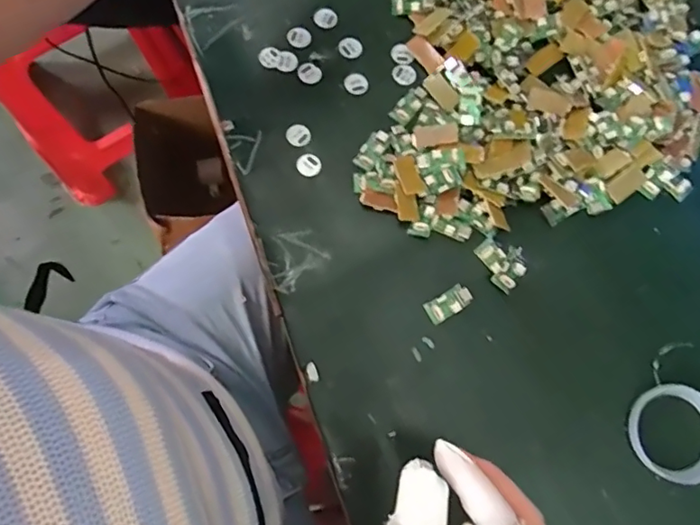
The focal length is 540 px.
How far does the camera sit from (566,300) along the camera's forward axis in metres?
0.38

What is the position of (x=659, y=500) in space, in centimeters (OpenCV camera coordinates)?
(20.3, 15.6, 36.0)

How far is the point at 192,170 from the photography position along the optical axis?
3.804 ft

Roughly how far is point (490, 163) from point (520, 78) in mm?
86

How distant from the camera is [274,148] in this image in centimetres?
39.9

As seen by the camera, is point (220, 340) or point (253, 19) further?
point (220, 340)

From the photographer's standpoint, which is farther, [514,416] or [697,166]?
[697,166]

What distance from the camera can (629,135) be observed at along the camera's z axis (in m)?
0.40

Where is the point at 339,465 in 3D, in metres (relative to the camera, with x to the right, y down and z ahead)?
(-0.007, 0.130, 0.346)

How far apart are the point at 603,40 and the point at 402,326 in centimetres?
27.0

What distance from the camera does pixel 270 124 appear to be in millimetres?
403

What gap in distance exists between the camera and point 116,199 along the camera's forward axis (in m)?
1.18

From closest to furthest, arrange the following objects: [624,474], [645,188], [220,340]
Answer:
[624,474]
[645,188]
[220,340]

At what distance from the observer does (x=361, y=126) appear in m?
0.41

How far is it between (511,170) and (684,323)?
0.522 ft

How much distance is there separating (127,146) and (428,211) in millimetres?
854

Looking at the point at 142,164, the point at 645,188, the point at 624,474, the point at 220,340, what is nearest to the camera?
the point at 624,474

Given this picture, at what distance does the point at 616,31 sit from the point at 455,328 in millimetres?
265

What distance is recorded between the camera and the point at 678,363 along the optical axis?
0.38 m

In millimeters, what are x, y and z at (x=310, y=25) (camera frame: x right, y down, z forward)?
(-32, -190, 430)

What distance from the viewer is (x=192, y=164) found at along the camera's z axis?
3.767 ft

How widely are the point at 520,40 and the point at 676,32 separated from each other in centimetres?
12.2

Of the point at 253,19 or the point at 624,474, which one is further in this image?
the point at 253,19
